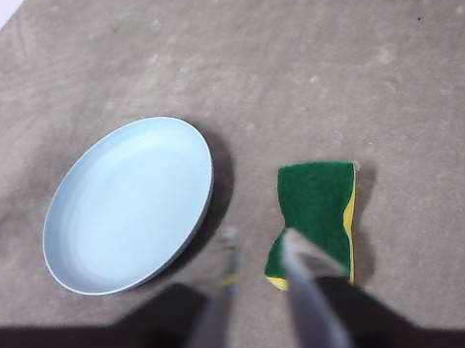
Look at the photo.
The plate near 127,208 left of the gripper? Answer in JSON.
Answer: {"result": true}
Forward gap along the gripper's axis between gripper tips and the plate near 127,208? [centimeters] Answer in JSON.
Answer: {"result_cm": 30.2}
